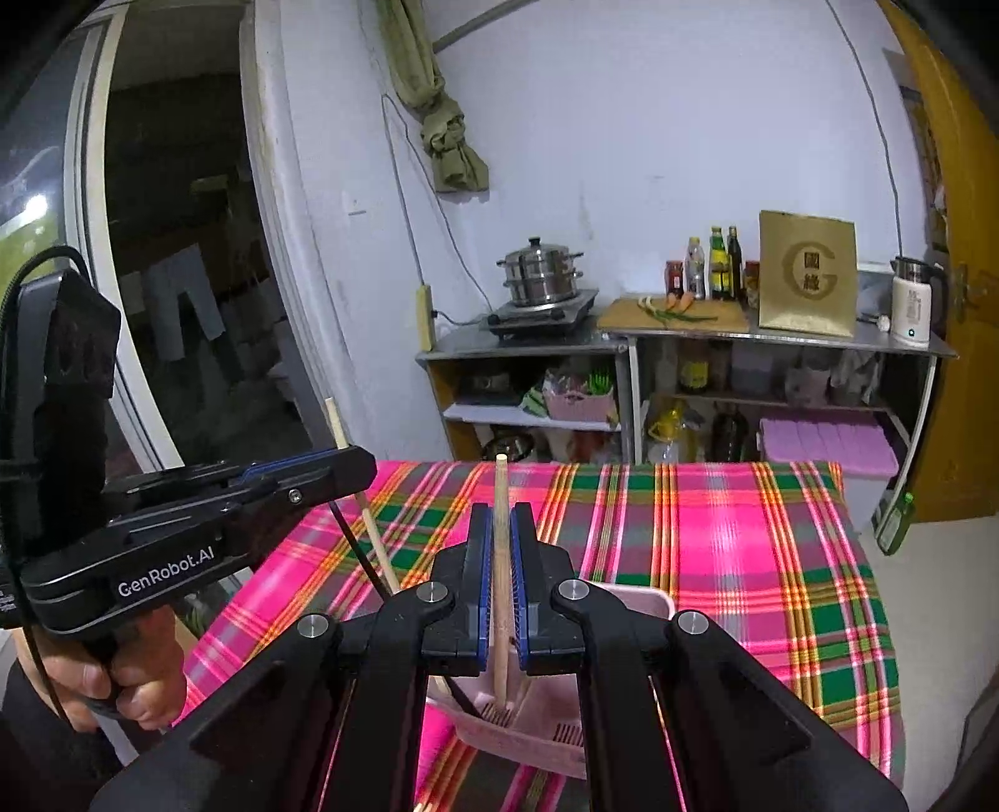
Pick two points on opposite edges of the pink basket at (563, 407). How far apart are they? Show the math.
Physical span ~ 22.2 cm
Opposite edges: (547, 409), (615, 405)
Span in pixels = sqrt((615 - 547)**2 + (409 - 405)**2) = 68 px
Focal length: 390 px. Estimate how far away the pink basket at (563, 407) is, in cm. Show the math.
Depth = focal length * physical span / span in pixels = 390 * 22.2 / 68 = 127.3 cm
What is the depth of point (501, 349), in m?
1.187
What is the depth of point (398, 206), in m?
1.186
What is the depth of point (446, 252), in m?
1.413
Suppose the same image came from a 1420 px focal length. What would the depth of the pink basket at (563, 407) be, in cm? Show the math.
Depth = focal length * physical span / span in pixels = 1420 * 22.2 / 68 = 463.6 cm
